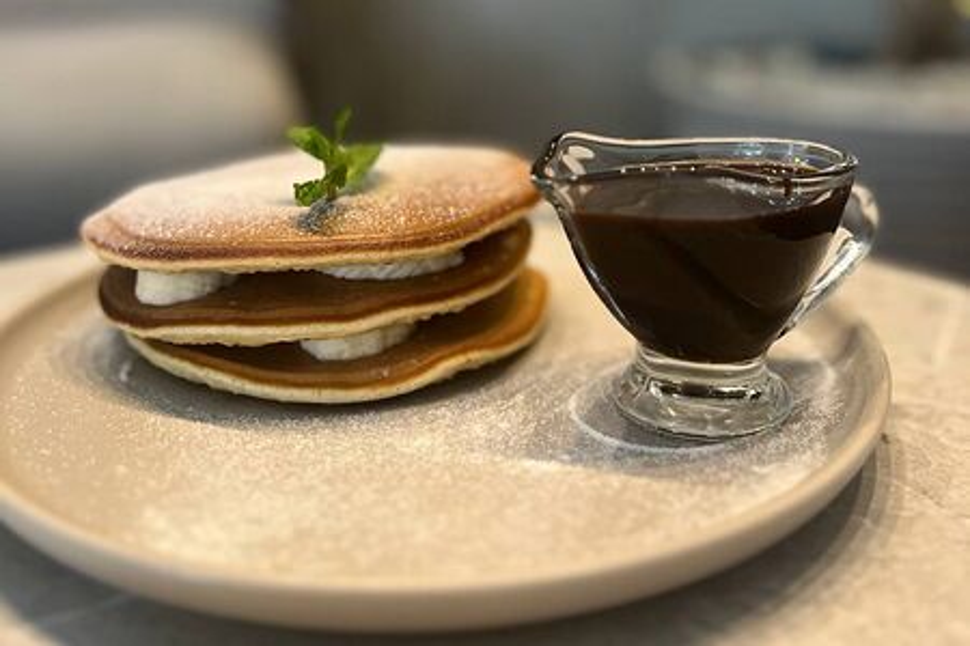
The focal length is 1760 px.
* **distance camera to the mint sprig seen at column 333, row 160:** 486 mm
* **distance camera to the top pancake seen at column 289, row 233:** 458 mm
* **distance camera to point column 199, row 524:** 395 mm
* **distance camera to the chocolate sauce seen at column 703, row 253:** 429 mm
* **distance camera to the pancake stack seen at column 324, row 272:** 474 mm
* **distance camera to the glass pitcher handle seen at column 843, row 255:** 472 mm
